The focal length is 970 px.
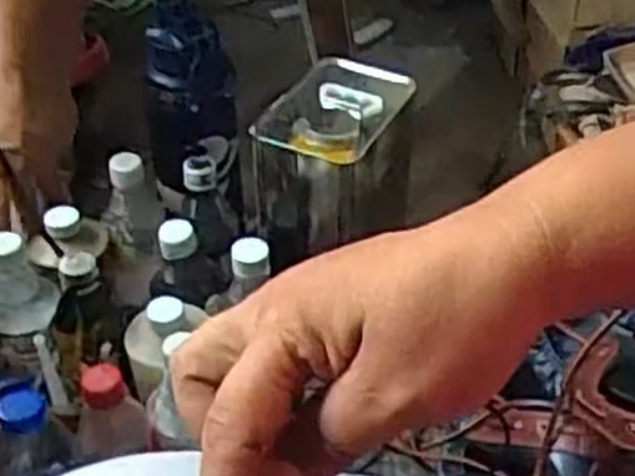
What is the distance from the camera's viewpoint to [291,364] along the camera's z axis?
27.7cm

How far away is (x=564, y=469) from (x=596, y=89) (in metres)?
0.50

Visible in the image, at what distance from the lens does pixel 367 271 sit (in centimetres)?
28.1

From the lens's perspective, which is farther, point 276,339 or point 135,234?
point 135,234

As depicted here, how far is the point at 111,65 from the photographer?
4.413 ft

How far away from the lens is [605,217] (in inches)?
10.87

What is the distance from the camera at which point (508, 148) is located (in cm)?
109.5

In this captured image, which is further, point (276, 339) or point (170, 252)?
point (170, 252)

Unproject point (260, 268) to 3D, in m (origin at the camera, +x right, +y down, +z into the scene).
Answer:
(-0.048, 0.026, 0.822)

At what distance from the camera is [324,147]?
0.85m

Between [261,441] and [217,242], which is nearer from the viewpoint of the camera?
[261,441]

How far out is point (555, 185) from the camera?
28.9 centimetres

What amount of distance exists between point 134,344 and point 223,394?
556 mm

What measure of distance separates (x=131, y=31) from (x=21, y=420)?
92.2 cm

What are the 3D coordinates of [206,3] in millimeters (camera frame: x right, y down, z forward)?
(-179, -382, 1587)

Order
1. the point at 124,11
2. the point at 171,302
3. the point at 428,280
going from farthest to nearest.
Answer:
1. the point at 124,11
2. the point at 171,302
3. the point at 428,280

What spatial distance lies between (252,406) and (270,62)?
126.7 cm

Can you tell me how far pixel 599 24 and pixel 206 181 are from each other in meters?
0.48

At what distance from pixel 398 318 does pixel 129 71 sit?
1.18 m

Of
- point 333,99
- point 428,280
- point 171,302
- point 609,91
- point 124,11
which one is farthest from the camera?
point 124,11

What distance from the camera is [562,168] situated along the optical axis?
293mm

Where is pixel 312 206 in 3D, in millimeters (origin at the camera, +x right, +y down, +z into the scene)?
(-5, -32, 971)

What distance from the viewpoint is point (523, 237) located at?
0.28m
